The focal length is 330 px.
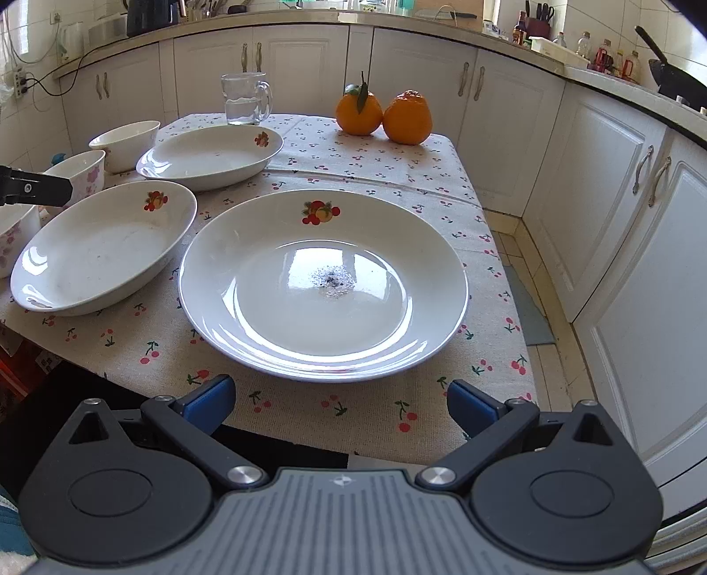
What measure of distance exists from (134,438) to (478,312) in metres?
0.219

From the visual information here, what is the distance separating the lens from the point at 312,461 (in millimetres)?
146

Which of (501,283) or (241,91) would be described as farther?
(241,91)

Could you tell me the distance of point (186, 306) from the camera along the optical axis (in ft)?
0.517

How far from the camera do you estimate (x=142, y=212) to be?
0.270m

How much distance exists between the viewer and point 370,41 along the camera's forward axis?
0.896 meters

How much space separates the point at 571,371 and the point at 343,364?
950mm

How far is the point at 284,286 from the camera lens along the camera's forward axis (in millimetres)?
223

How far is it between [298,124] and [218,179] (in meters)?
0.297

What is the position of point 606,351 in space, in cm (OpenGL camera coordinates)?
(69.5, -12.6, -65.5)

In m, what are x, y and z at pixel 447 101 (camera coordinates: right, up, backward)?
(0.390, 0.751, -1.015)

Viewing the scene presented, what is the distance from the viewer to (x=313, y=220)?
0.865 feet

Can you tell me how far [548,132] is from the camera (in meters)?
0.990

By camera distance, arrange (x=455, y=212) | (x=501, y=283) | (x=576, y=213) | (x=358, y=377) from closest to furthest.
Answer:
(x=358, y=377)
(x=501, y=283)
(x=455, y=212)
(x=576, y=213)

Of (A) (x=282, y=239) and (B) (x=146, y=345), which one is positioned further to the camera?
(A) (x=282, y=239)

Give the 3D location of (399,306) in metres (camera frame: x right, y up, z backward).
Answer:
(0.037, -0.002, -0.212)

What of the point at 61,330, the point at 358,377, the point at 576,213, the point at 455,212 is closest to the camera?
the point at 358,377

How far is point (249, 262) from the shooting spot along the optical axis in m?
0.235

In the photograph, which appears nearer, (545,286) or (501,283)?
(501,283)

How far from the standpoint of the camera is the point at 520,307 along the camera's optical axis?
1.027 metres

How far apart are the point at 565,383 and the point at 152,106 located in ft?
6.431

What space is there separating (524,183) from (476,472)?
144.6cm

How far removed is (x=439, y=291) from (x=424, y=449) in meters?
0.099
